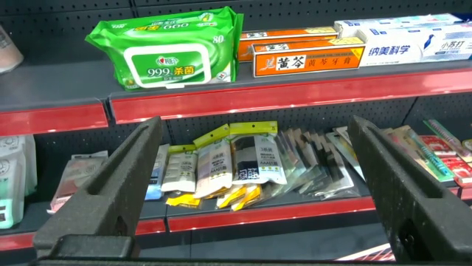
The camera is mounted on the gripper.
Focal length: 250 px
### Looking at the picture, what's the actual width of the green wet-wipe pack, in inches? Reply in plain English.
The green wet-wipe pack: about 4.2 in.

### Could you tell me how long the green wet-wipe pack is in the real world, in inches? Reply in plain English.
7.4 in.

